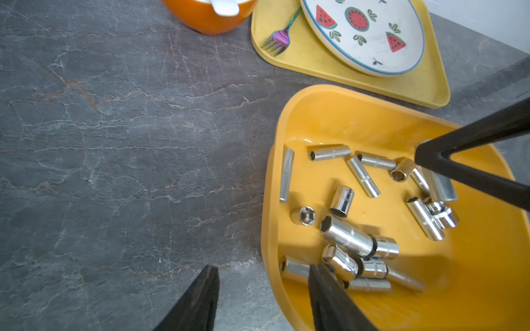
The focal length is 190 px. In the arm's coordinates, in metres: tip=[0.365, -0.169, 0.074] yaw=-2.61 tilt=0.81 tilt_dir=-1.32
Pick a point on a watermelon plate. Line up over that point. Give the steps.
Watermelon plate: at (364, 34)
Going straight down, the gripper lands at: (240, 255)
Error right in the image ≈ 0.166 m
Error up in the image ≈ 0.270 m
Image right, in the arm's axes = (cos(yaw), sin(yaw)) = (cos(-2.61), sin(-2.61)) = (-0.862, -0.507)
Image up, in the arm's axes = (-sin(yaw), cos(yaw)) = (0.507, -0.862)
Move = error right × image right + error up × image up = 0.166 × (-0.862, -0.507) + 0.270 × (0.507, -0.862) = (-0.006, -0.317) m
Target = tip + move = (0.365, -0.169) + (-0.006, -0.317) = (0.359, -0.486) m
Distance to move = √((-0.006)² + (-0.317)²) = 0.317 m
Already lined up (within 0.02 m)? 0.317 ≥ 0.02, so no
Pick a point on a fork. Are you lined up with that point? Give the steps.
Fork: at (279, 39)
Going straight down, the gripper lands at: (240, 255)
Error right in the image ≈ 0.036 m
Error up in the image ≈ 0.223 m
Image right, in the arm's axes = (cos(yaw), sin(yaw)) = (cos(-2.61), sin(-2.61)) = (-0.862, -0.507)
Image up, in the arm's axes = (-sin(yaw), cos(yaw)) = (0.507, -0.862)
Move = error right × image right + error up × image up = 0.036 × (-0.862, -0.507) + 0.223 × (0.507, -0.862) = (0.082, -0.210) m
Target = tip + move = (0.365, -0.169) + (0.082, -0.210) = (0.447, -0.379) m
Distance to move = √(0.082² + (-0.210)²) = 0.225 m
Lined up (within 0.02 m)? 0.225 ≥ 0.02, so no
